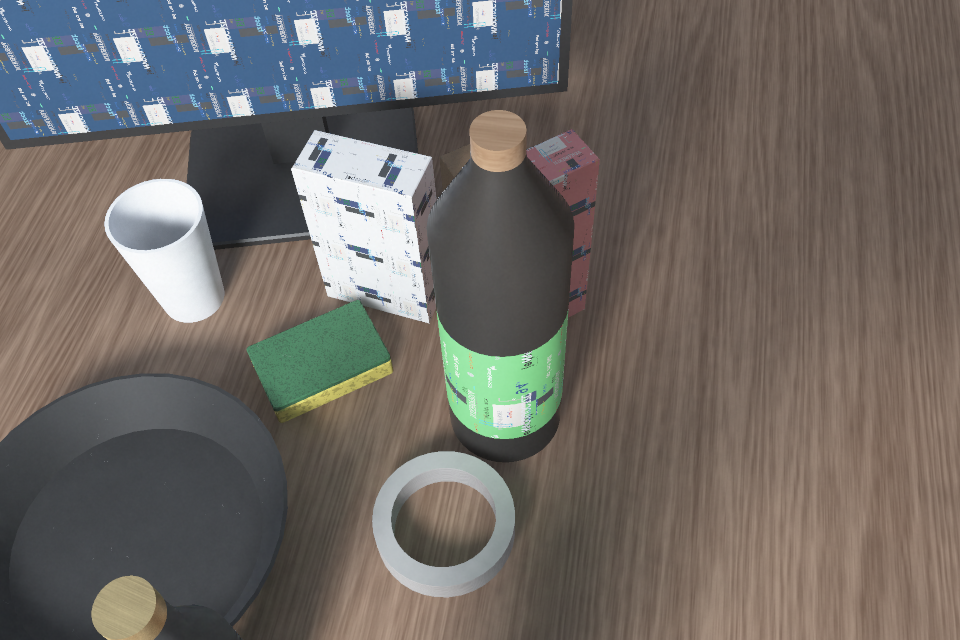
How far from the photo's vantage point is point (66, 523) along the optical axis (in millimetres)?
715

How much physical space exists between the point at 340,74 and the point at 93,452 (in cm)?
36.9

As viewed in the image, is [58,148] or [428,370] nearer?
[428,370]

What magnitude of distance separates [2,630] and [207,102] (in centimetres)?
44.4

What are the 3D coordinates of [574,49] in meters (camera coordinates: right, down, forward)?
(0.099, -0.283, 0.996)

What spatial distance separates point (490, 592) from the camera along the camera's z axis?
67.9 centimetres

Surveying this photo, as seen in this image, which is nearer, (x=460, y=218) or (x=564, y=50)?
(x=460, y=218)

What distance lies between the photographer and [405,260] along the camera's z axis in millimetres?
743

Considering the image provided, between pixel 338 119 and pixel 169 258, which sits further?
pixel 338 119

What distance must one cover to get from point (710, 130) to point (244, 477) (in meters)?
0.542

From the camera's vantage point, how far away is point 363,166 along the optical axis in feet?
2.274

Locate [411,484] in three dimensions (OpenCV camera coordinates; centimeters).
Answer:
(-5.1, 12.3, 71.0)

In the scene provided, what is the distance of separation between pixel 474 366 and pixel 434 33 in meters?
0.315

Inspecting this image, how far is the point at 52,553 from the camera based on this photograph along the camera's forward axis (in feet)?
2.304

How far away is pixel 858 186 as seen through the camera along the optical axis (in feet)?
2.882

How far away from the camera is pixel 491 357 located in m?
0.608

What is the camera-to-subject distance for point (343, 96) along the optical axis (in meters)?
0.833
